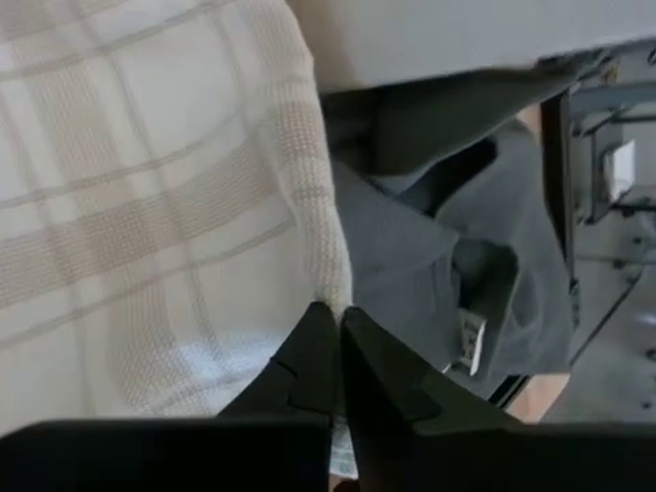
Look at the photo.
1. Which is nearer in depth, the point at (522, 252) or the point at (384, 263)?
The point at (384, 263)
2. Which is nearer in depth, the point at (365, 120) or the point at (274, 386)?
The point at (274, 386)
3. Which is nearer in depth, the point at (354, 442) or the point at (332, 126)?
The point at (354, 442)
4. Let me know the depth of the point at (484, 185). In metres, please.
Roughly 0.294 meters
